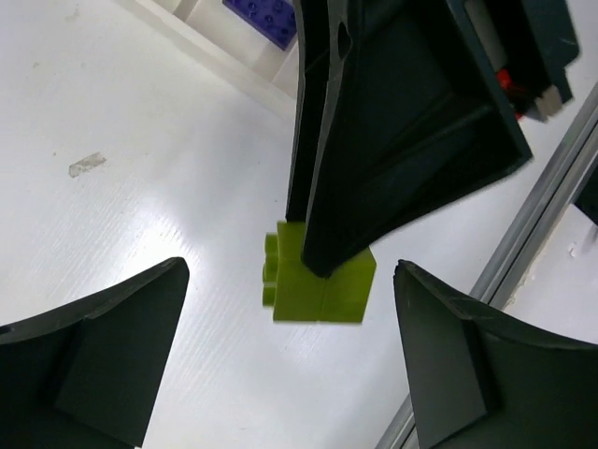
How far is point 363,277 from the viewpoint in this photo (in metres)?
0.145

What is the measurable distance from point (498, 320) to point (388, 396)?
1.136 feet

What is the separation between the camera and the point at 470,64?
0.098m

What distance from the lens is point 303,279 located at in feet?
0.470

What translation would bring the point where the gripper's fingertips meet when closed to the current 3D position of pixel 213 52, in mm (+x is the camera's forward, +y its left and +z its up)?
(105, 54, 139)

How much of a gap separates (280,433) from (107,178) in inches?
11.45

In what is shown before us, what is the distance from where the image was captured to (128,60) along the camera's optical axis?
29.7 centimetres

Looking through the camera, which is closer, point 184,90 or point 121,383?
point 121,383

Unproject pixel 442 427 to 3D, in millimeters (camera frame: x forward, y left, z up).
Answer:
(94, -37, -51)

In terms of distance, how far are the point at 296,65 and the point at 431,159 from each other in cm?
24.0

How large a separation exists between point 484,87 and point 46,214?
1.063ft

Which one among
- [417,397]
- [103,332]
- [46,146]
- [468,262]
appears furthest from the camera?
[468,262]

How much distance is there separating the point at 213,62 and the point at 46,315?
269 millimetres

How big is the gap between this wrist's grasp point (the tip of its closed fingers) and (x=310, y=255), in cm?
2.0

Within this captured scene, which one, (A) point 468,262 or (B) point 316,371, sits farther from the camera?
(A) point 468,262

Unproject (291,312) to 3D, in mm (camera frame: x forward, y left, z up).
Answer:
(150, 3, -35)

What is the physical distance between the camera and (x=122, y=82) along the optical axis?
0.977ft

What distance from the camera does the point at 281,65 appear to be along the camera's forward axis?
321 mm

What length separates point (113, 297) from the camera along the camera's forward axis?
0.326 feet

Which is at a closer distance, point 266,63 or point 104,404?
point 104,404

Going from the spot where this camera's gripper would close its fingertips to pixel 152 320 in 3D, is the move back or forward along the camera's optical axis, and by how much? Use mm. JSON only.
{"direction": "back", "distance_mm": 33}

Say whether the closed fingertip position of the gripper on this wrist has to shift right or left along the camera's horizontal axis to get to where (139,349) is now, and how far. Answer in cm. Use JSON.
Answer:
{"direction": "left", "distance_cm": 4.1}

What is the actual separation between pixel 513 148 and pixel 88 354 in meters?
0.125

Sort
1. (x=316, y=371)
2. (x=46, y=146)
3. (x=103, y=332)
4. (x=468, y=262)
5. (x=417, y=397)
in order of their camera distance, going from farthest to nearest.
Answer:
(x=468, y=262)
(x=316, y=371)
(x=46, y=146)
(x=417, y=397)
(x=103, y=332)

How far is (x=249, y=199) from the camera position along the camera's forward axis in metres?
0.332

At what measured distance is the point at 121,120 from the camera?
0.986ft

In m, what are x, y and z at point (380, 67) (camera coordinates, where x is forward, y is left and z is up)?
(0.105, -0.023, 0.046)
